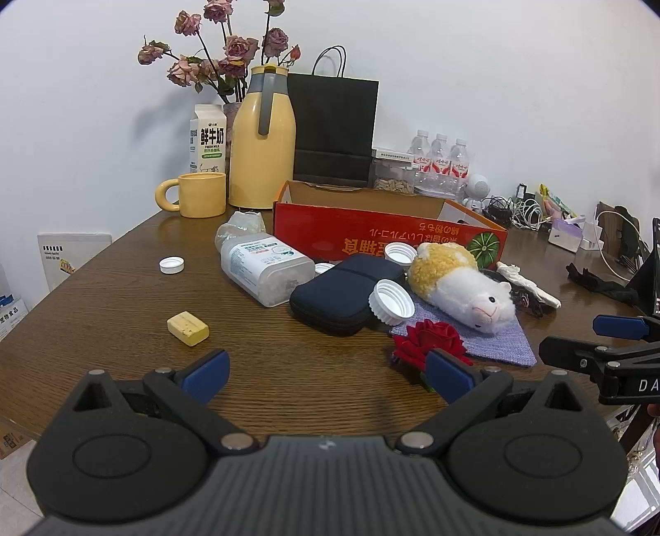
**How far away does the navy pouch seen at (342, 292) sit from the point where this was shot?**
I'd estimate 0.271 m.

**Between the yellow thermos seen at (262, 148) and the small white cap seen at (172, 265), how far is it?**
Somewhere around 0.346 m.

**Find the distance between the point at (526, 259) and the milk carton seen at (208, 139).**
Best guess: 0.744 m.

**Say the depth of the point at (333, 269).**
Close to 0.315 m.

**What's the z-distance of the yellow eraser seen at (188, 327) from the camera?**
0.223 m.

